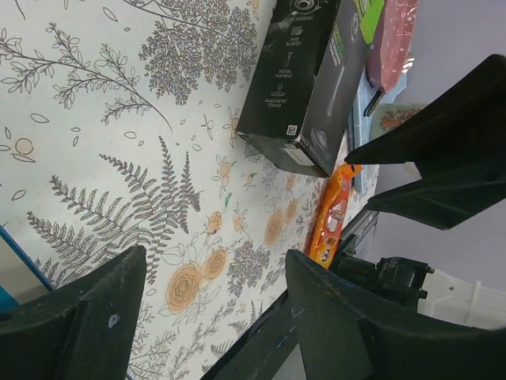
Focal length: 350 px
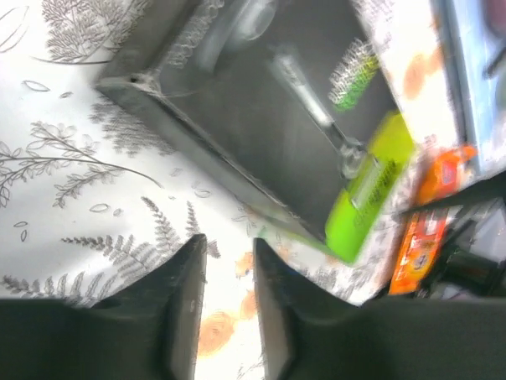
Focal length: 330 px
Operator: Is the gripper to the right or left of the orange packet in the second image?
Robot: Left.
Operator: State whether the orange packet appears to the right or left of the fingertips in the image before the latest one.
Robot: Right.
